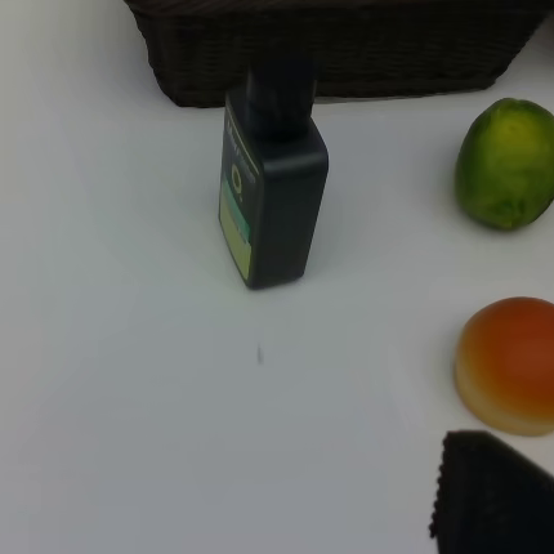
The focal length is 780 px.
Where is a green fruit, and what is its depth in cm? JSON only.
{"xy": [512, 161], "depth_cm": 42.6}
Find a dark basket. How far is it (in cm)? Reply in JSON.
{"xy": [336, 32], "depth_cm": 47.0}
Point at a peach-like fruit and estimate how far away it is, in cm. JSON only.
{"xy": [525, 363], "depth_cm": 35.3}
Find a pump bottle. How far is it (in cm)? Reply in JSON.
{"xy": [272, 175], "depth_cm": 35.2}
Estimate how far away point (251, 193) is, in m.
0.374
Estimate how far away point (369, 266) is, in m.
0.448
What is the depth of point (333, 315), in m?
0.428
